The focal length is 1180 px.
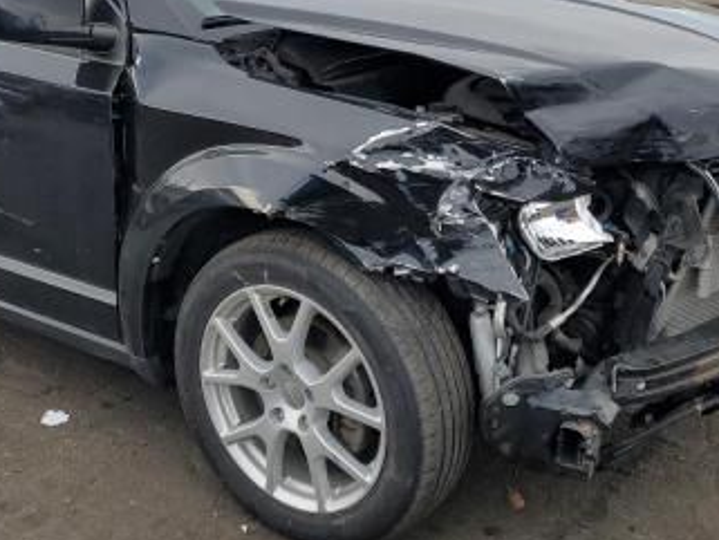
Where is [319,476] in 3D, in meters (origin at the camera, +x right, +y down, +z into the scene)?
(-0.11, 0.53, 3.12)

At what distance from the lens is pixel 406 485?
9.54 ft

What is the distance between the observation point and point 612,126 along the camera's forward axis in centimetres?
279

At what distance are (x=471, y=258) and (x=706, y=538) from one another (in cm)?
115

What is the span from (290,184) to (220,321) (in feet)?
1.54

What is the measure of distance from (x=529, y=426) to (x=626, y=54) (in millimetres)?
968

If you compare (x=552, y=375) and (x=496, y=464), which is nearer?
(x=552, y=375)

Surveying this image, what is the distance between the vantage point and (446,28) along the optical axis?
10.2 ft

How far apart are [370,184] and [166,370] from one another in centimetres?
105

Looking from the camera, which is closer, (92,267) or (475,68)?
(475,68)

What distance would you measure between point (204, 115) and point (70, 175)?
553 mm

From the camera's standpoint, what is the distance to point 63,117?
11.0 feet

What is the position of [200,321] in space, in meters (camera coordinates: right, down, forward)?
(-0.43, 0.14, 3.16)

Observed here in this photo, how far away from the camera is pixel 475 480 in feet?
11.6

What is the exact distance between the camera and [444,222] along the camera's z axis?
106 inches

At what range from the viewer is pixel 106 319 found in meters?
3.47

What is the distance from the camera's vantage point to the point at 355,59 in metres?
3.10

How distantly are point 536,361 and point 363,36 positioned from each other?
2.98ft

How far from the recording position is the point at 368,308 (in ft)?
9.25

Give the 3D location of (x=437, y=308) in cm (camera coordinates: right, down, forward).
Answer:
(18, 9, 285)
